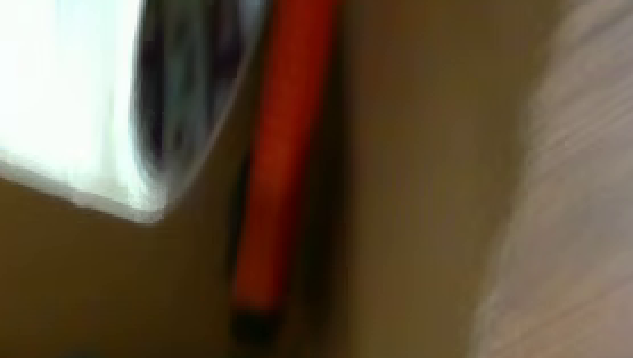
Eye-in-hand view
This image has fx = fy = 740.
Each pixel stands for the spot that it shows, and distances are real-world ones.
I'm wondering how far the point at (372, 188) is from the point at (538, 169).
about 2.8 in
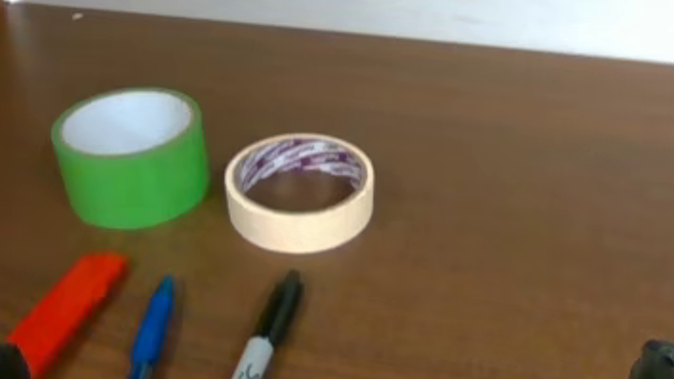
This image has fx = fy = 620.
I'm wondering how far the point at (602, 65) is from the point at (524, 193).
about 9.0 in
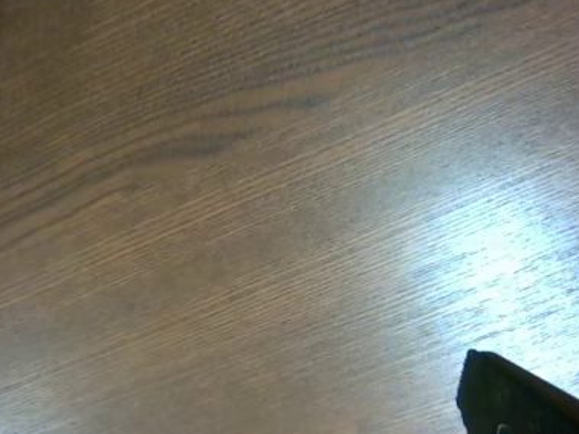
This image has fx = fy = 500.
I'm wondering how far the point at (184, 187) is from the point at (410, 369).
about 6.2 in
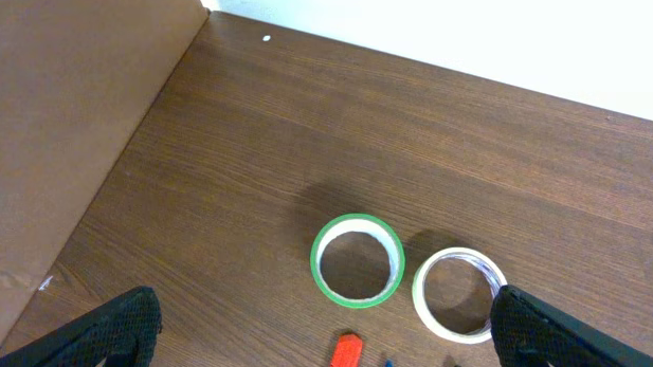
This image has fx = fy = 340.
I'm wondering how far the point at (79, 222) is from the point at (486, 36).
about 21.1 in
